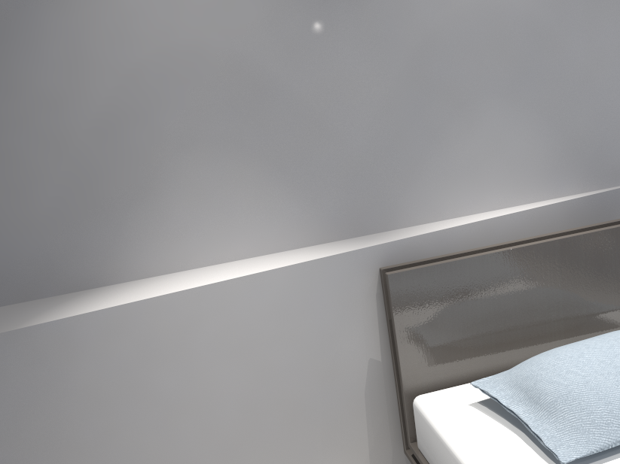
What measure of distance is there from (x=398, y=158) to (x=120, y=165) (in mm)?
899

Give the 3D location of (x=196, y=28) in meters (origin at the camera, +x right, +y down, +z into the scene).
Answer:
(-0.34, -0.62, 2.02)

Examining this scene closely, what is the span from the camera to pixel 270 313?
2069 mm

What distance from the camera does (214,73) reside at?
206 centimetres

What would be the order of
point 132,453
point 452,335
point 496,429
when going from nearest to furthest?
point 496,429, point 132,453, point 452,335

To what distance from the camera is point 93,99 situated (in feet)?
6.57

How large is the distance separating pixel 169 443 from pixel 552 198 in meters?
1.55

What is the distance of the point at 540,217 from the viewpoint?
2.33 metres

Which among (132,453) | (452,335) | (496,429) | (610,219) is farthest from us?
(610,219)

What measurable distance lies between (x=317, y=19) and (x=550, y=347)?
1322 millimetres

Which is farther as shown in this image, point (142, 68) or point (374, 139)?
point (374, 139)

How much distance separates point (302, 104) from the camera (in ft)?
7.02

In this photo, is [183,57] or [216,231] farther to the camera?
[216,231]

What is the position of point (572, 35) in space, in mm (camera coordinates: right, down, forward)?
(902, -674, 2285)

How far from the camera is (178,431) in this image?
6.71 ft

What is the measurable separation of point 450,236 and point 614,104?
0.79 meters

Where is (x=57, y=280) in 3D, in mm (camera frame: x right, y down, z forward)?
(-789, 153, 2091)

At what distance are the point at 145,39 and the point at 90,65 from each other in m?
0.18

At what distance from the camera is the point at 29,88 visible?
6.43 ft

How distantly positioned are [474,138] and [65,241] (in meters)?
1.39

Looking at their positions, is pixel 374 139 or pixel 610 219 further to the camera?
pixel 610 219

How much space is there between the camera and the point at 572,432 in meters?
1.70

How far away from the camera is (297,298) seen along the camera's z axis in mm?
2089
